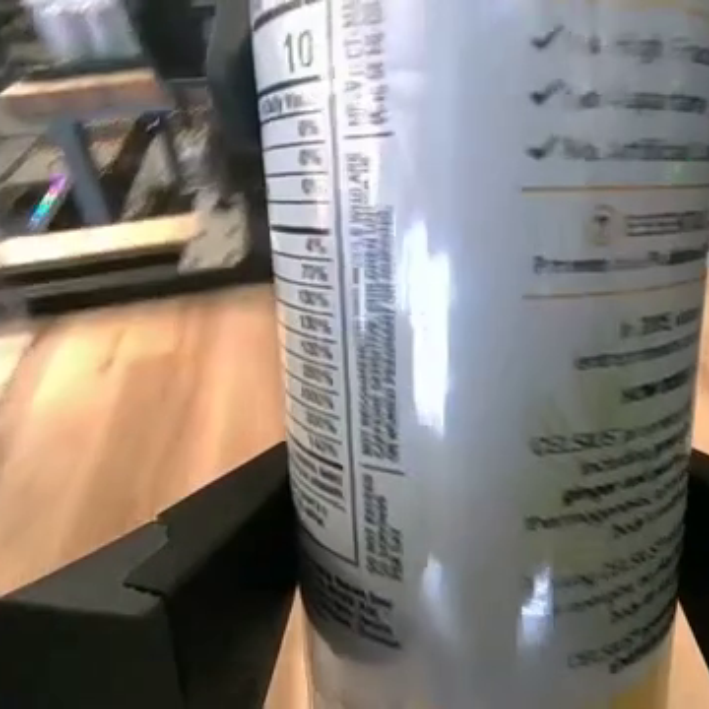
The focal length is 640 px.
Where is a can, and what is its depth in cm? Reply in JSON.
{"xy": [491, 128], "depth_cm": 6.1}
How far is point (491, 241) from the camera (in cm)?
6.4
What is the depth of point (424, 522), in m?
0.071
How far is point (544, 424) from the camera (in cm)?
6.8
